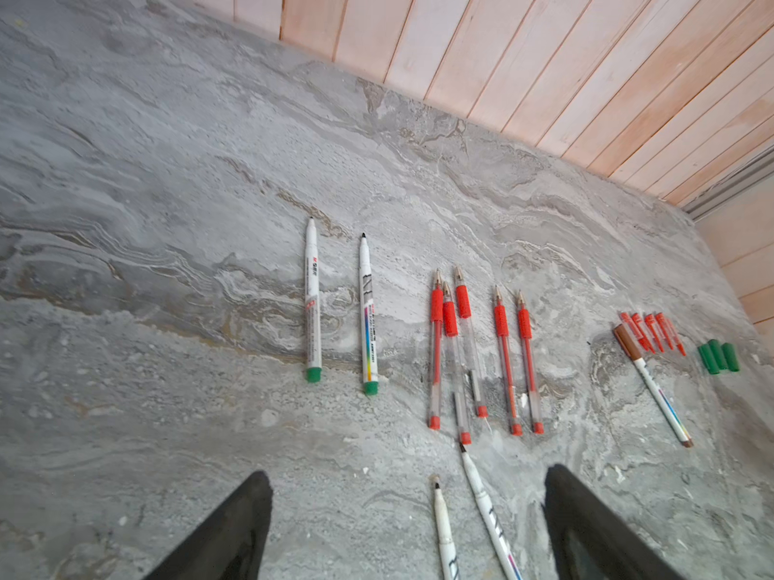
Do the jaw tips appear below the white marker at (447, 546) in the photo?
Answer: no
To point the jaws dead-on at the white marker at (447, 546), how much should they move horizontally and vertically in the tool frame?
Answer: 2.8 centimetres to the right, 14.8 centimetres down
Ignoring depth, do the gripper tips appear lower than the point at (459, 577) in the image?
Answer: no
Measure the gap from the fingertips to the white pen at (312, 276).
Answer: ~18.4 centimetres
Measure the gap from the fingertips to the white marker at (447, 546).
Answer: ~16.3 centimetres
